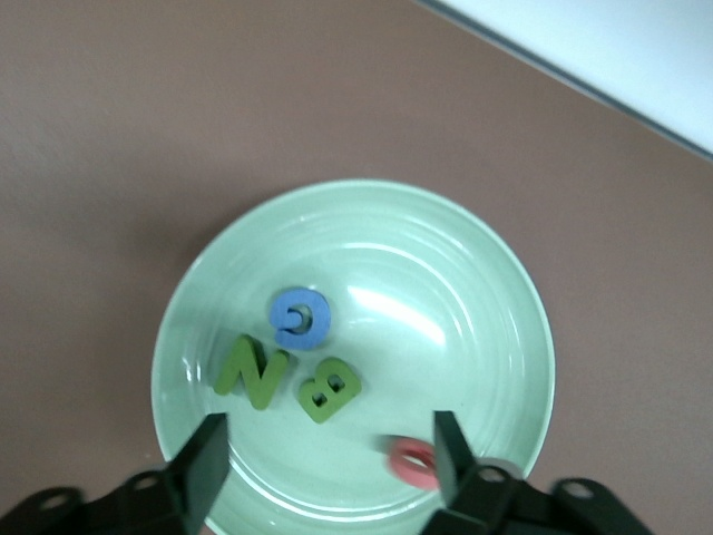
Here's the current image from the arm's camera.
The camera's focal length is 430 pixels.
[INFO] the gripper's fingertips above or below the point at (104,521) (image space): above
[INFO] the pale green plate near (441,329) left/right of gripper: right
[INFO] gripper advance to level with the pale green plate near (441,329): 7 cm
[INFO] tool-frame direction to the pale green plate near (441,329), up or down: up
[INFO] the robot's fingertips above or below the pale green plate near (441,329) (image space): below
